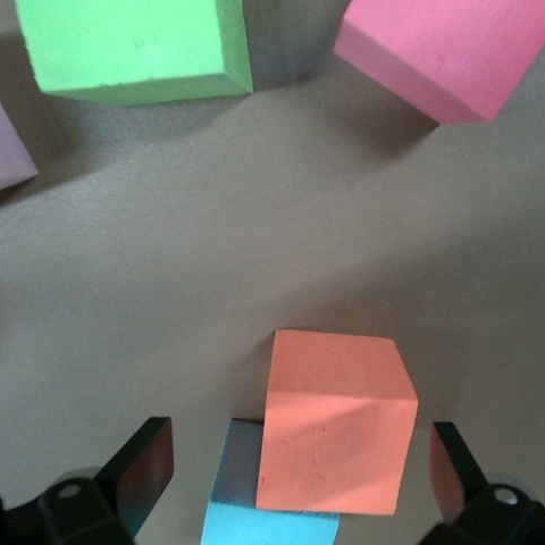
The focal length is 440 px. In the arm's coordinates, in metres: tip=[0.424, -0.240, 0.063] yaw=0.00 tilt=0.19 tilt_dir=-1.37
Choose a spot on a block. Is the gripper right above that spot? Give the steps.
Block: at (342, 397)
Spot straight below the gripper: (302, 422)
Offset right in the image ≈ 0.016 m
Offset up in the image ≈ 0.010 m
Image right, in the arm's axes = (cos(yaw), sin(yaw)) = (cos(0.00), sin(0.00)) = (1.000, 0.000)
Image up, in the arm's axes = (-sin(yaw), cos(yaw)) = (0.000, 1.000)
Move = offset right · image right + offset up · image up = 0.016 · (1.000, 0.000) + 0.010 · (0.000, 1.000) = (0.016, 0.010) m
Goal = tip + move = (0.424, -0.240) + (0.016, 0.010) = (0.440, -0.230) m
Distance to move = √(0.016² + 0.010²) = 0.019 m
Lined up (within 0.02 m)? 0.019 < 0.02, so yes
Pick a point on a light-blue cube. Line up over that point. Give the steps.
Light-blue cube: at (233, 521)
Spot straight below the gripper: (302, 422)
Offset right in the image ≈ -0.032 m
Offset up in the image ≈ -0.049 m
Image right, in the arm's axes = (cos(yaw), sin(yaw)) = (cos(0.00), sin(0.00)) = (1.000, 0.000)
Image up, in the arm's axes = (-sin(yaw), cos(yaw)) = (0.000, 1.000)
Move = offset right · image right + offset up · image up = -0.032 · (1.000, 0.000) + (-0.049) · (0.000, 1.000) = (-0.032, -0.049) m
Goal = tip + move = (0.424, -0.240) + (-0.032, -0.049) = (0.392, -0.289) m
Distance to move = √((-0.032)² + (-0.049)²) = 0.059 m
Lined up to begin with (within 0.02 m)? 0.059 ≥ 0.02, so no
